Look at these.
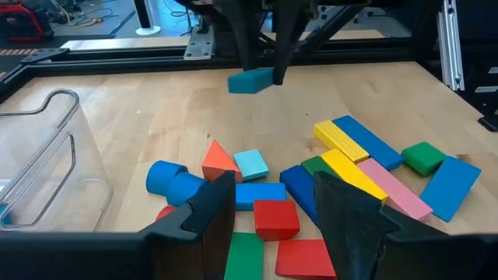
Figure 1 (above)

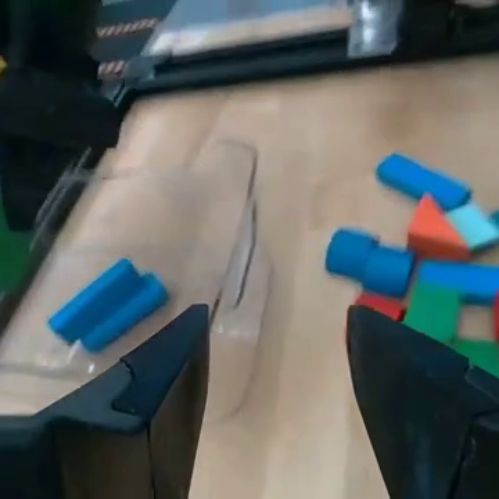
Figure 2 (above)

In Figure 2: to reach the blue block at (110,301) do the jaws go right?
No
